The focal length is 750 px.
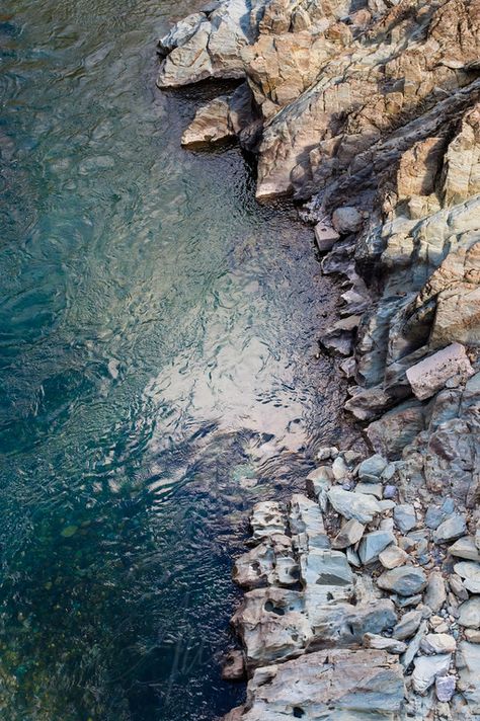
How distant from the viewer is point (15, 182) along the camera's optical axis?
861 inches

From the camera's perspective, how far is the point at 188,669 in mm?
11812

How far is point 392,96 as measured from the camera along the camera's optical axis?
19656 mm

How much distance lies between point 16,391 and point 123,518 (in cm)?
409

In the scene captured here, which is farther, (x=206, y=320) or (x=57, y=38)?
(x=57, y=38)

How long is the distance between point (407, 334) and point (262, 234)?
6.76 metres

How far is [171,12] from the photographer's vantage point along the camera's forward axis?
29062mm

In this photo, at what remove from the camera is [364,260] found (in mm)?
17547

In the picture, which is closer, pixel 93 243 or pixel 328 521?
pixel 328 521

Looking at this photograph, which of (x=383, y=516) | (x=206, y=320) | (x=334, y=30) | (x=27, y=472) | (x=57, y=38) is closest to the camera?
(x=383, y=516)

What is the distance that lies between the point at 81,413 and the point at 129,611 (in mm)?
4594

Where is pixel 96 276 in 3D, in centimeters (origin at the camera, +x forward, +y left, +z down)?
(1888, 358, -209)

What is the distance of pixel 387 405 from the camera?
1466 centimetres

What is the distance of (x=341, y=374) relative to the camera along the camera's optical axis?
16.2 metres

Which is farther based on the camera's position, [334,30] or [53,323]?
[334,30]

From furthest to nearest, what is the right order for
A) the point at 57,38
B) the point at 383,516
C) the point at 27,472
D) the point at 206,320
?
the point at 57,38 > the point at 206,320 > the point at 27,472 > the point at 383,516

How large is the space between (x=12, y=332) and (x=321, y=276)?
7.54 metres

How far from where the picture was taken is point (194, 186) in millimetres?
21672

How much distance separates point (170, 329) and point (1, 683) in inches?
328

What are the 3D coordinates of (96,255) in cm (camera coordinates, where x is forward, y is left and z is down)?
(1950, 370, -271)

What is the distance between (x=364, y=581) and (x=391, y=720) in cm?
236

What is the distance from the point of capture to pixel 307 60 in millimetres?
22359

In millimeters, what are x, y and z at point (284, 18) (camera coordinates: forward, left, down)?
(23438, -1368, -10613)
